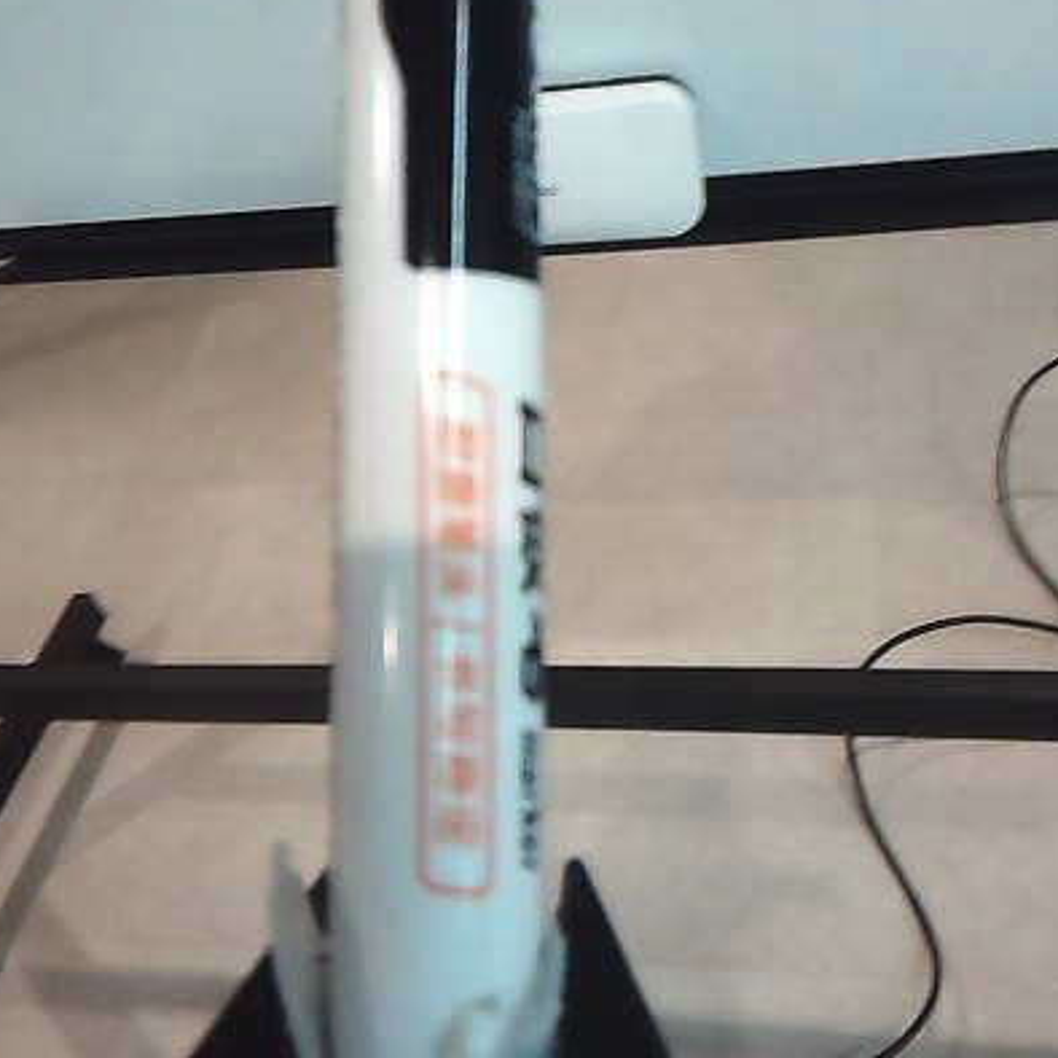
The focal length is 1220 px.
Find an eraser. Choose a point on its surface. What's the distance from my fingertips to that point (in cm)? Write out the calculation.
Where the fingertips would meet: at (459, 885), depth: about 9.6 cm
Eraser: at (618, 165), depth: about 45.0 cm
Ahead = object depth - fingertip depth = 45.0 - 9.6 = 35.4 cm
Right of the fingertips: about 2.5 cm
Down from the fingertips: about -12.7 cm
Straight-line distance = sqrt(ahead^2 + right^2 + down^2) = sqrt(35.4^2 + 2.5^2 + (-12.7)^2) = 37.7 cm
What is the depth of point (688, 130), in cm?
44.4
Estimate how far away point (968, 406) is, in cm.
131.0
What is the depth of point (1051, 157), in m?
0.45
